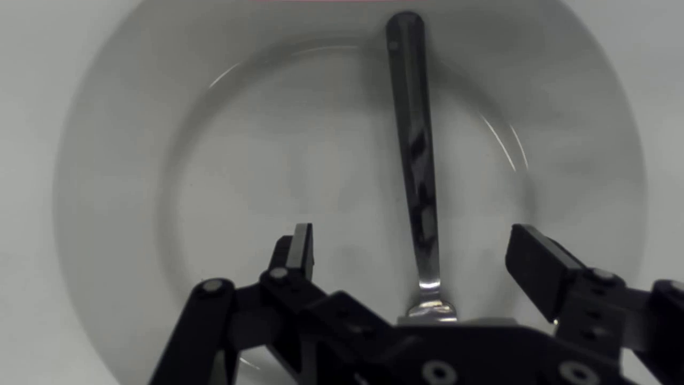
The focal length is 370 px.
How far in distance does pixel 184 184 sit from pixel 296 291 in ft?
0.329

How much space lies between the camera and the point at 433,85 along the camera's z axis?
0.544 ft

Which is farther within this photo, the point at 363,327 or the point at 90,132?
the point at 90,132

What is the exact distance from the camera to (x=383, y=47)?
164 mm

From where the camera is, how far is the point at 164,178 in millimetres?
175

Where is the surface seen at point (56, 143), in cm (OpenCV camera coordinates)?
(-14.0, -2.5, 18.3)

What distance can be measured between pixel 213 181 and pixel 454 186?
116 millimetres

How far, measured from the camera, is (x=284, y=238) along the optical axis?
0.144m

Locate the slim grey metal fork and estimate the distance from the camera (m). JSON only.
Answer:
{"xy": [418, 160], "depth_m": 0.160}

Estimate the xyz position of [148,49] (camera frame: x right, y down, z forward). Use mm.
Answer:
(-79, -60, 155)

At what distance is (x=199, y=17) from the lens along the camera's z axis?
0.154m

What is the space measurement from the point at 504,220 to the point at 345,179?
7.8cm

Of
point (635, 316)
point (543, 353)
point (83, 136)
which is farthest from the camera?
point (83, 136)

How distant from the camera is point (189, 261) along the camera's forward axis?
18.4 cm

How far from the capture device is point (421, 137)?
0.158 metres

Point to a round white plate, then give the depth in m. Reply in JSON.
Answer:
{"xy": [112, 187], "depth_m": 0.169}

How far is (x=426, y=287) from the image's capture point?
0.180 meters

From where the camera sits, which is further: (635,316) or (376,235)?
(376,235)

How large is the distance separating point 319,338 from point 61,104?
0.178 metres
